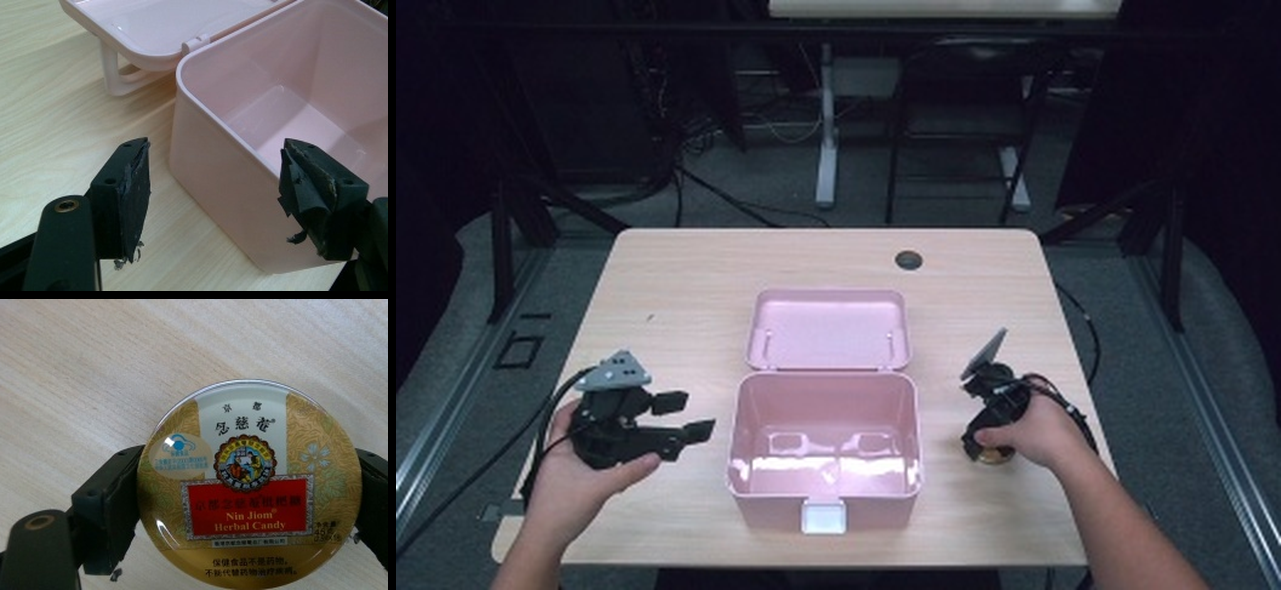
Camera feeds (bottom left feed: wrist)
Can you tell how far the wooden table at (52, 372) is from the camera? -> 0.103m.
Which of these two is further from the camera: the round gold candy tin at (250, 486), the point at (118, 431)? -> The point at (118, 431).
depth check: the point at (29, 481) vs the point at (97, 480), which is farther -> The point at (29, 481).
